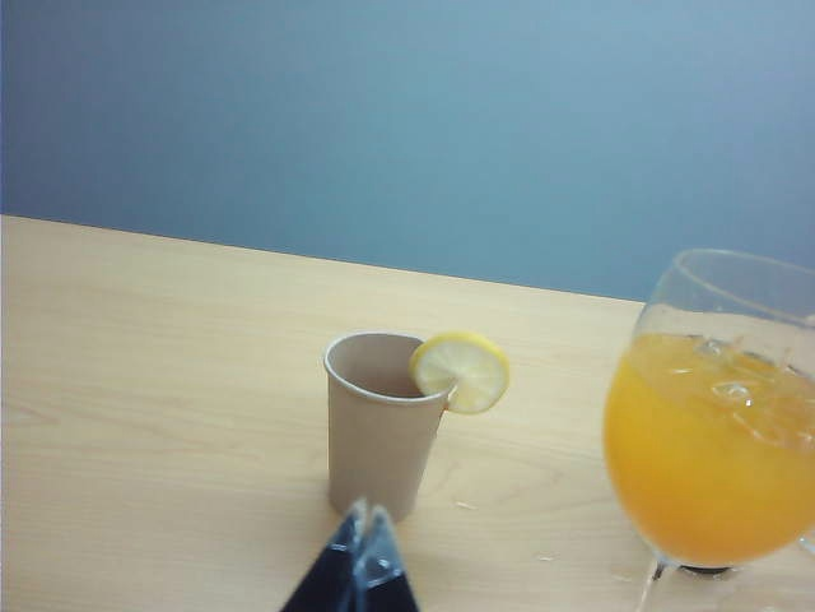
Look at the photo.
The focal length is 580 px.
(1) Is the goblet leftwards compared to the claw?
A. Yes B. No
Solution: B
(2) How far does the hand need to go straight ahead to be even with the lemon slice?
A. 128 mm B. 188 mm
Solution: B
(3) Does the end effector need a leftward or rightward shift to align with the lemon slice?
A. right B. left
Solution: A
